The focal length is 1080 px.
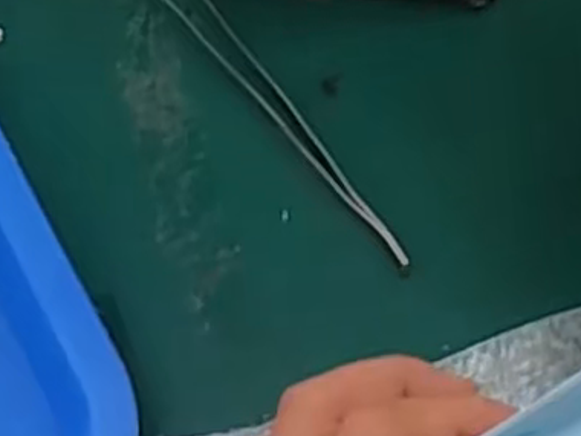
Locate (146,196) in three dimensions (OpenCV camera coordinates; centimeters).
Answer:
(-5.0, -0.7, 37.3)

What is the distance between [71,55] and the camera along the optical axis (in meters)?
0.39

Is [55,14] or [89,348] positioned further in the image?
[55,14]

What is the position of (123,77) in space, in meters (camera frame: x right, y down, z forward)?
(-0.061, -0.051, 0.393)

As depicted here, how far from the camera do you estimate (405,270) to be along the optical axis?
364mm

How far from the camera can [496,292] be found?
1.186 ft

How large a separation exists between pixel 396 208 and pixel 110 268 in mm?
100

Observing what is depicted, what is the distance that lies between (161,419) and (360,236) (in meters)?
0.09

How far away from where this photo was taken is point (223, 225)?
0.37 meters

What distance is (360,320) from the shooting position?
1.173ft

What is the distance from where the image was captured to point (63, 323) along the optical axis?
32.0cm

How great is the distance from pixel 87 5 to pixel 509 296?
188 millimetres

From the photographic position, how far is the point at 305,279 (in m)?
0.36

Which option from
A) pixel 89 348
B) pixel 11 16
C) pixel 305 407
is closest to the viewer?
pixel 305 407

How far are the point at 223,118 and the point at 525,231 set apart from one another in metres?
0.11

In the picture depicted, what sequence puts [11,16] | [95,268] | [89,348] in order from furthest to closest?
[11,16] > [95,268] > [89,348]

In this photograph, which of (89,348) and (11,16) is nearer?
(89,348)

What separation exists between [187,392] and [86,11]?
5.96 inches

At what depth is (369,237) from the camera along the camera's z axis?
366mm

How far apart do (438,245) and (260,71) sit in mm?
91

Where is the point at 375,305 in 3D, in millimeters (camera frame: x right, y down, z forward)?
(28, 29, 359)

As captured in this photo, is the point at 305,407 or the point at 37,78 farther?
the point at 37,78

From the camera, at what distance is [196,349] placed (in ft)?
1.15
